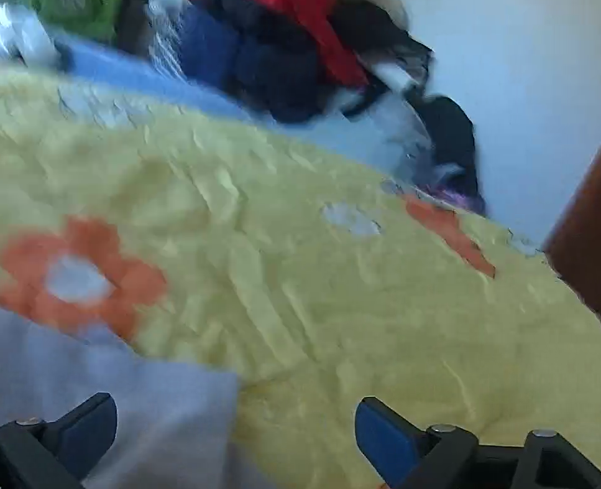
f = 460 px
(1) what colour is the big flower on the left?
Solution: orange with a whitish centre
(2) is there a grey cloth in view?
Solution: yes, there's one at the lower left.
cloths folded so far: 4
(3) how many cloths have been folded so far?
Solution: 4 cloths
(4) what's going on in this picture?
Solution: a gripper is over a yellow fabric surface with a grey cloth on it, and there's a pile of what looks like clothes in the background.
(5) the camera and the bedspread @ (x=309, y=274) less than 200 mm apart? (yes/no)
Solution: no
